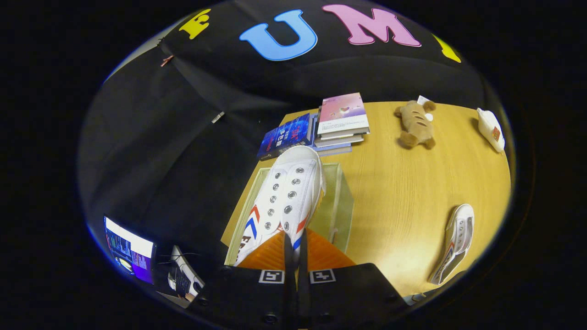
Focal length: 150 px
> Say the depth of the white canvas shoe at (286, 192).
0.156m.
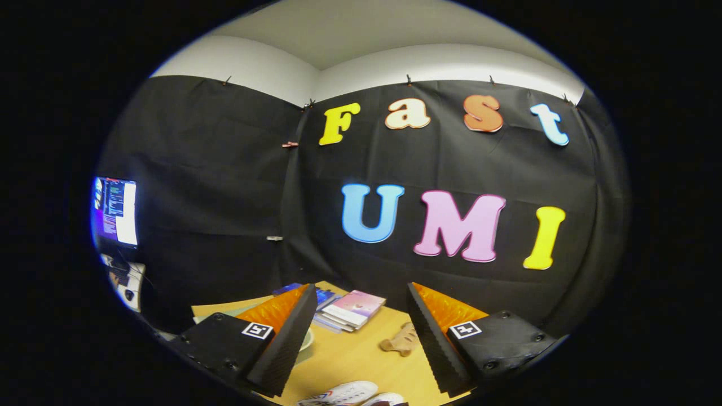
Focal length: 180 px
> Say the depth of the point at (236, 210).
0.931m.
